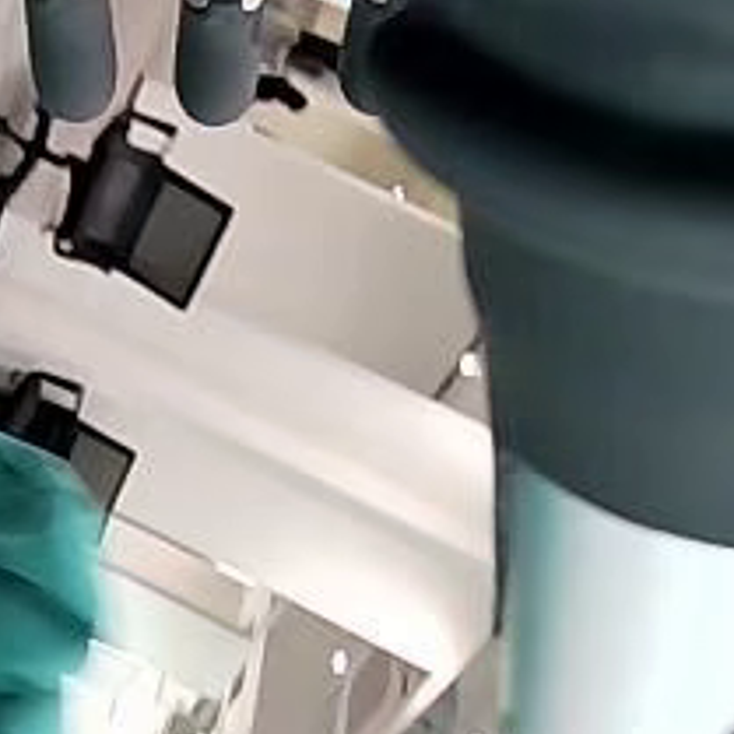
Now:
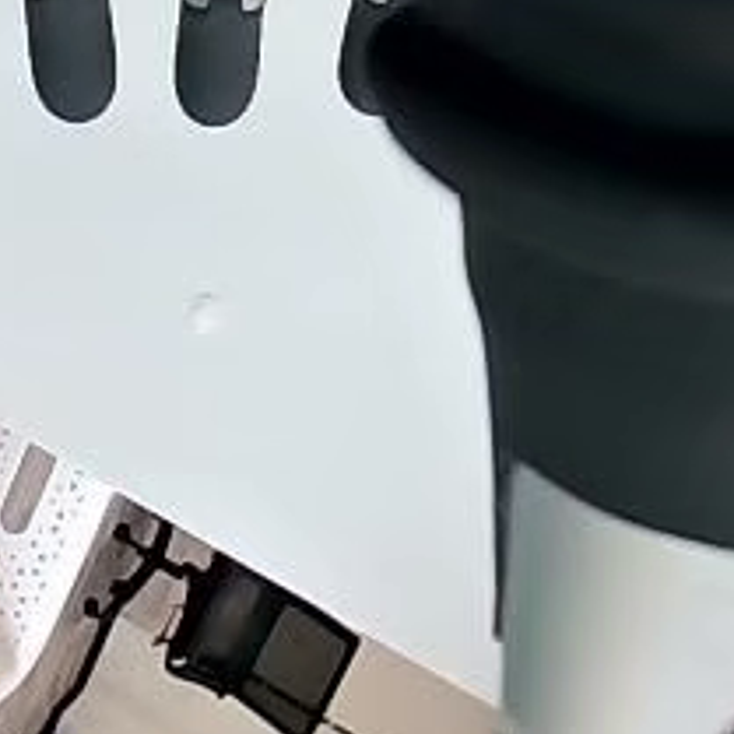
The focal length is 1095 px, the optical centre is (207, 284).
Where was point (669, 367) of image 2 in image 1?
on the gripper
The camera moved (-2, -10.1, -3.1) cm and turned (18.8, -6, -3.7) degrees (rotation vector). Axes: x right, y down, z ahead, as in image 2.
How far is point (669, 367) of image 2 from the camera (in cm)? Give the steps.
In image 1: it moves with the camera, so can't triangulate
Depth ≈ 6.3 cm
